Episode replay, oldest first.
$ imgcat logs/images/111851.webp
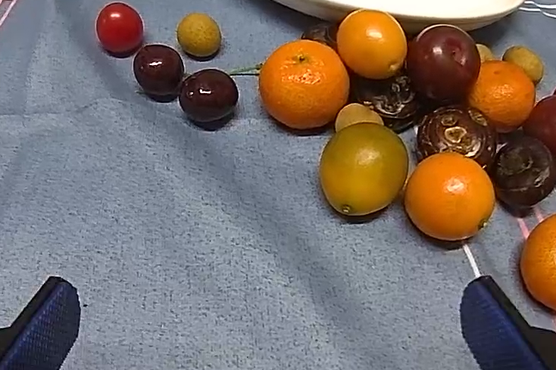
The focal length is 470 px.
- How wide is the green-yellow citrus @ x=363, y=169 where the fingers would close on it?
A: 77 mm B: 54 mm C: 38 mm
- C
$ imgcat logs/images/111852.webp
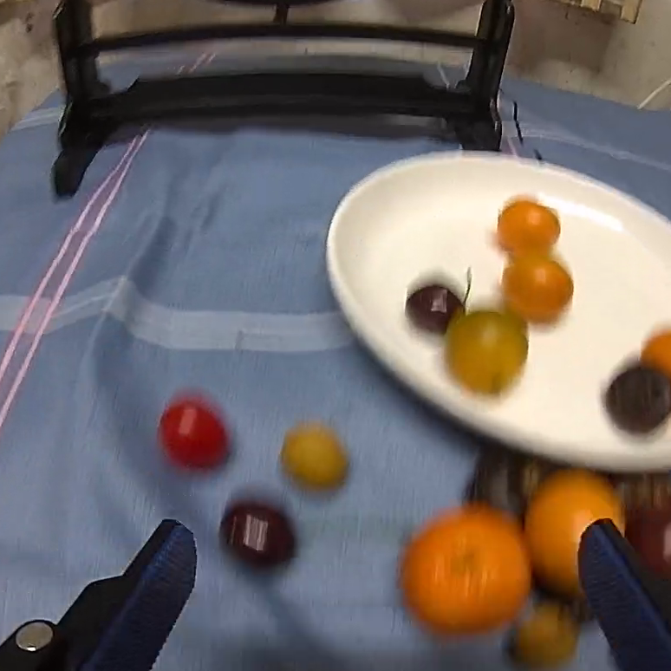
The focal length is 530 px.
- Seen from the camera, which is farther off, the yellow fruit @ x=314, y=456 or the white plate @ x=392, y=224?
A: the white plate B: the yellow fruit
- A
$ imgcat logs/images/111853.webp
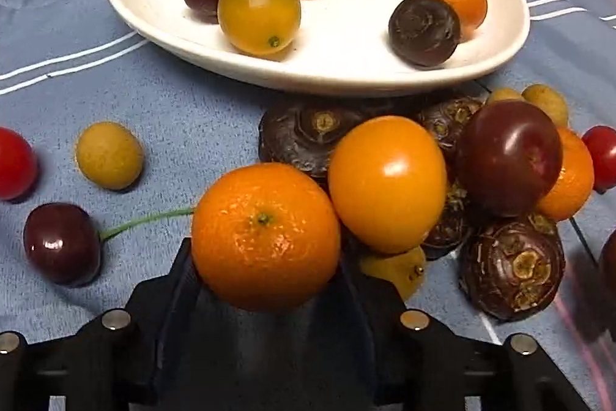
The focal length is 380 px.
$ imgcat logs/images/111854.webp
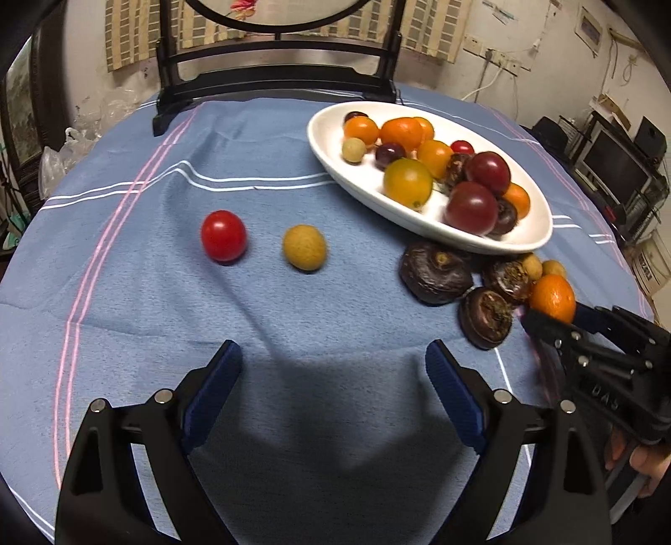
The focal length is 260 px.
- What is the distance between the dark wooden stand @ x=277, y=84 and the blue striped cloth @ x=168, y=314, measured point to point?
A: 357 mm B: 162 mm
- A
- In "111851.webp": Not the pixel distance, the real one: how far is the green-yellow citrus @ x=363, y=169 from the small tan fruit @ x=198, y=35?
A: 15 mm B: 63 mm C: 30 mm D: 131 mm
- D
